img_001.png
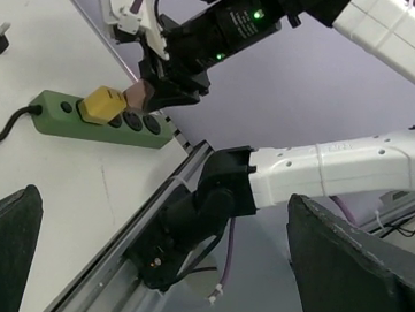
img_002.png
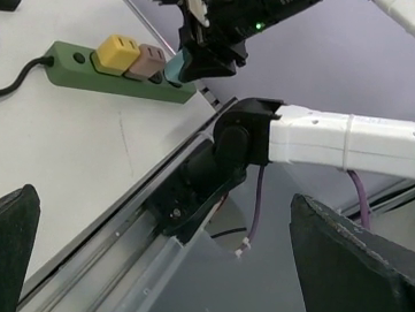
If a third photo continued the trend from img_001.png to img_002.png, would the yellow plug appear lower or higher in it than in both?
Higher

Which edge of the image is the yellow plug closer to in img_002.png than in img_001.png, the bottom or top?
Top

